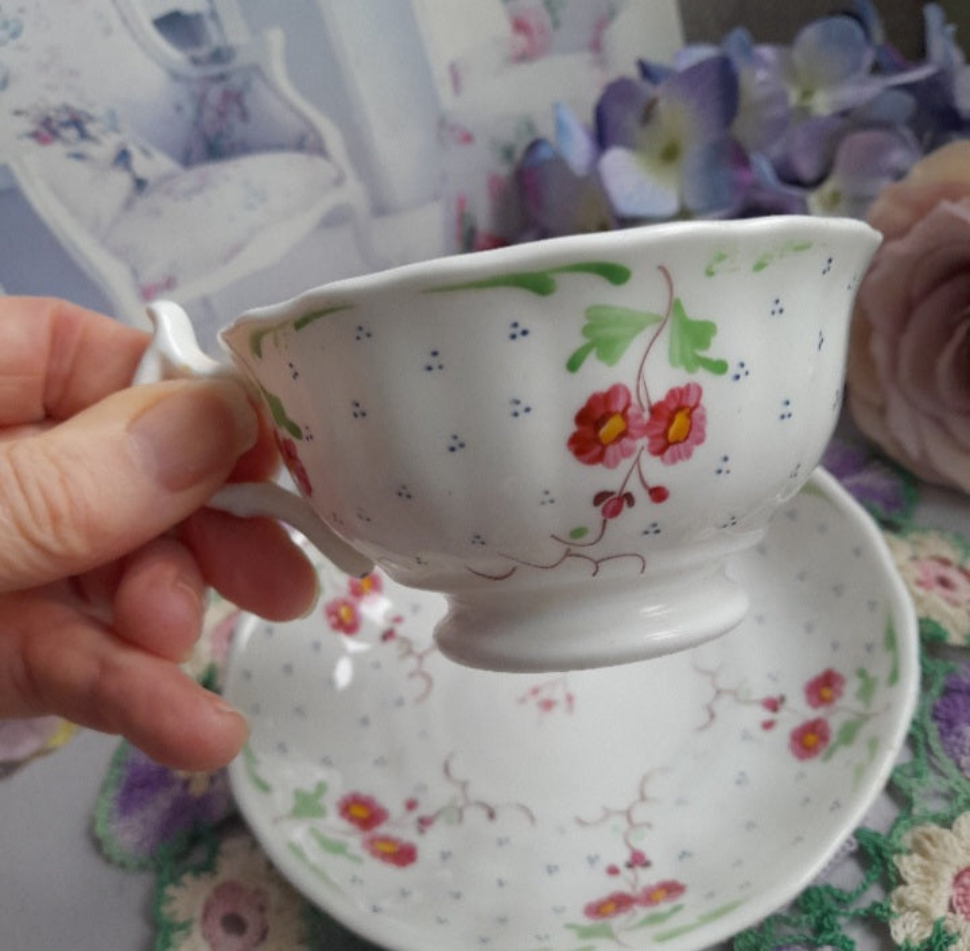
Which one is farther, camera-wise: the purple hydrangea flower at pixel x=671, y=143 or the teacup?
Answer: the purple hydrangea flower
Which of the footed cup base and the scalloped cup rim at pixel x=542, y=257 is at the front, depth-wise?
Answer: the scalloped cup rim
Whats the length of the scalloped cup rim at pixel x=542, y=257
(Unit: cm) Round it.
Answer: ~8 centimetres
How much is the width of the purple hydrangea flower at pixel x=671, y=143 (cm)? Round it.
Answer: ~4 centimetres
So how long's the teacup handle at pixel x=235, y=495 (cm)? Round it.
Answer: ~6 centimetres
Tell me how long the footed cup base is, end to end. (Unit: cm) Round it.
Answer: ~5 centimetres
